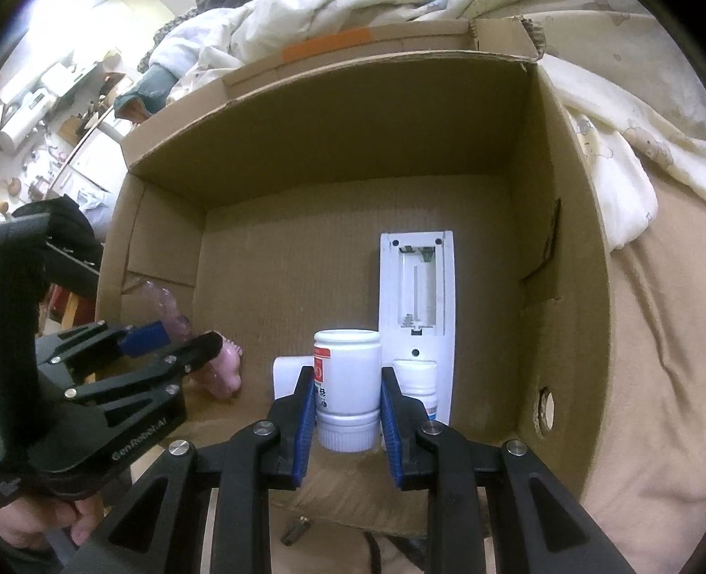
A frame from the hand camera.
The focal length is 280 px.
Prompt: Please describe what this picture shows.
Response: A gripper with dark arms and blue pads holds a white container above an open cardboard box that holds several other items, with rumpled fabric around it.

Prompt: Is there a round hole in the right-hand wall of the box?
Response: Yes, there is.

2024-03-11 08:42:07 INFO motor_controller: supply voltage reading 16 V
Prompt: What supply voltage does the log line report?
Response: The log line reports a supply voltage of 16 V.

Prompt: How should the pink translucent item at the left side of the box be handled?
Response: Gently, with a light grip.

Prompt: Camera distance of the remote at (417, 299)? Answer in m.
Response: 0.158

